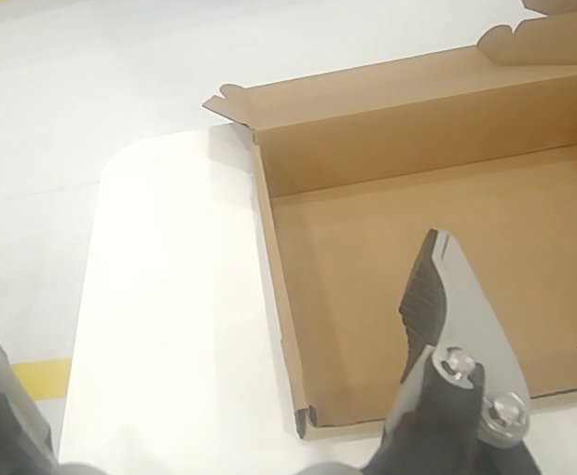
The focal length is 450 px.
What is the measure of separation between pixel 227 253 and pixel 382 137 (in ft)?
0.55

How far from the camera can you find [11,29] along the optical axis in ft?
7.51

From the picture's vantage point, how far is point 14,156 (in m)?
1.63

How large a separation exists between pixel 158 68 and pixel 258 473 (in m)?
1.92

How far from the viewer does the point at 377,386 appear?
311 mm

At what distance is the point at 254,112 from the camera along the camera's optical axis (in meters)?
0.42

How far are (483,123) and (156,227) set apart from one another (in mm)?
301

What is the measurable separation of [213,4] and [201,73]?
1.939 ft

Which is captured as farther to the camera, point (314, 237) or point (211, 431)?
point (314, 237)

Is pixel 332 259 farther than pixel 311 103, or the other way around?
pixel 311 103

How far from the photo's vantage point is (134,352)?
13.24 inches

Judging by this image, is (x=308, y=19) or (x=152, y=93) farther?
(x=308, y=19)

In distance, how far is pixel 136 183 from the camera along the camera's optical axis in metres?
0.44

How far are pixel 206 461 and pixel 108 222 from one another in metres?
0.23

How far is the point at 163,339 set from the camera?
0.34 m

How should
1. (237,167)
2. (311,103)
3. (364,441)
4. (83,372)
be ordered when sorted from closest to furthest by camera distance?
(364,441), (83,372), (311,103), (237,167)

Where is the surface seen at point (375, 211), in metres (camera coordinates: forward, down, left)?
(0.398, -0.022, -0.073)

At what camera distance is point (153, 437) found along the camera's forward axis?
0.30 m

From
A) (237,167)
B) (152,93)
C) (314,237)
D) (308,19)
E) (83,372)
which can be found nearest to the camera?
(83,372)

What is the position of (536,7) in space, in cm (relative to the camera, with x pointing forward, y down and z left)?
(54.8, -27.0, -29.1)

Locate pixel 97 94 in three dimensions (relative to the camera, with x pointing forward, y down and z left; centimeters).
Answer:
(181.9, -63.0, 83.1)

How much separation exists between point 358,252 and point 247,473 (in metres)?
0.18

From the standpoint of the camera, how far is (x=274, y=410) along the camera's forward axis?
31.2cm
